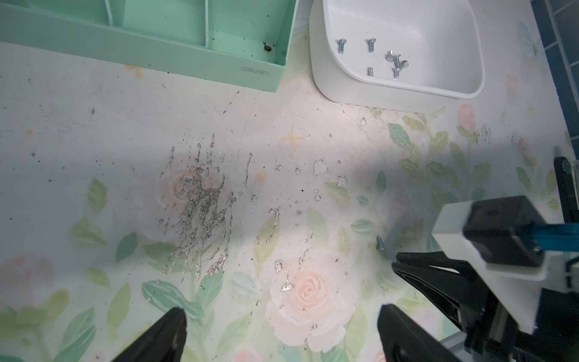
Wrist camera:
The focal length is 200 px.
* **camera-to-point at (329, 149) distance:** 10.8 in.
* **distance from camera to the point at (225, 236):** 8.8 in.
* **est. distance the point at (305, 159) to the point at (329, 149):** 1.5 in.
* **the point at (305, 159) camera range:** 10.3 in.
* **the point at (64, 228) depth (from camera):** 7.4 in.
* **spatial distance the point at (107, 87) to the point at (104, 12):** 2.4 in.
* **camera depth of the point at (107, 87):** 8.3 in.
